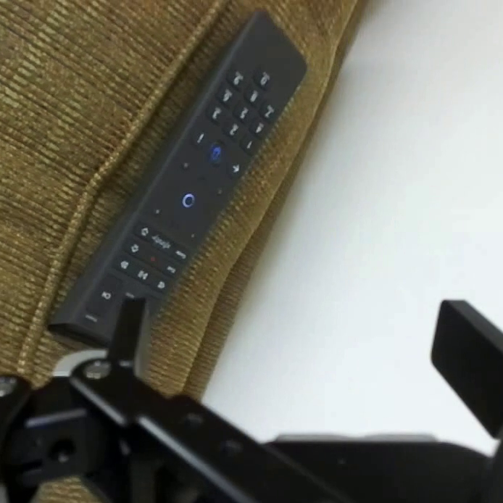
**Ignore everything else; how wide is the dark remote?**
Roughly 42 millimetres.

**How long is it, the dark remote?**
Maybe 182 millimetres.

